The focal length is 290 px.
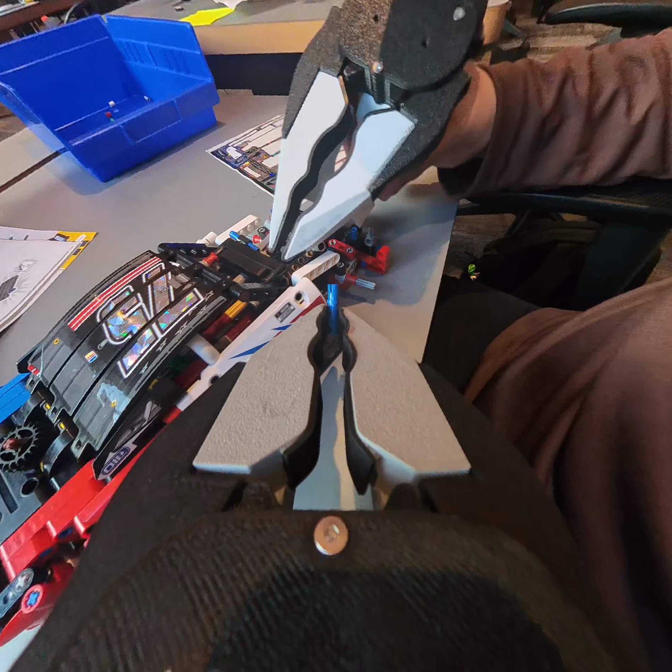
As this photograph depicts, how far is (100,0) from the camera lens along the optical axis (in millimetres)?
1410

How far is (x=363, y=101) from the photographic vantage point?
17.5 centimetres

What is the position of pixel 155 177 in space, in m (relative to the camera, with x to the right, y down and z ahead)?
(-0.228, -0.200, 0.361)

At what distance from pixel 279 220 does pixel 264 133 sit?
306 millimetres

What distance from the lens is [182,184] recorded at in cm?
34.4

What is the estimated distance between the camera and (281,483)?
0.070 metres

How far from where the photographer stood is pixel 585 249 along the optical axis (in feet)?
1.799

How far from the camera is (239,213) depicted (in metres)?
0.299

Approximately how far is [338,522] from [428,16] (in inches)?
8.65

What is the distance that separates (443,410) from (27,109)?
0.506 meters

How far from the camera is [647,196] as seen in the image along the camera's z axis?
0.238 meters

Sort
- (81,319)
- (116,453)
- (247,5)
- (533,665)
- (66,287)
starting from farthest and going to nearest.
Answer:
(247,5), (66,287), (81,319), (116,453), (533,665)

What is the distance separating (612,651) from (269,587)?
51 millimetres

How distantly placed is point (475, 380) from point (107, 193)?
1.554 ft

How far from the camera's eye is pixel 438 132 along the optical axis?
5.90 inches

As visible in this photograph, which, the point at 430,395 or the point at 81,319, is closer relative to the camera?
the point at 430,395

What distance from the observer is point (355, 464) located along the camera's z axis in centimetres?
7.5

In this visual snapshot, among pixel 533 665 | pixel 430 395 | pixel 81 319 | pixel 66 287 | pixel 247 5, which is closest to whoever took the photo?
pixel 533 665

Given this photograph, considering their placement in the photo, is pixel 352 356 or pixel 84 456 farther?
pixel 84 456

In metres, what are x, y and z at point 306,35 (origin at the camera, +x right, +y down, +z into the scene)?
(-0.039, -0.411, 0.391)

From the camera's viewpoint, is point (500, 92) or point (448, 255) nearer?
point (500, 92)

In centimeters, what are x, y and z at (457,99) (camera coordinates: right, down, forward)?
(6.4, -12.3, 14.9)

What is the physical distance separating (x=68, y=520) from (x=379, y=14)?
0.277 meters
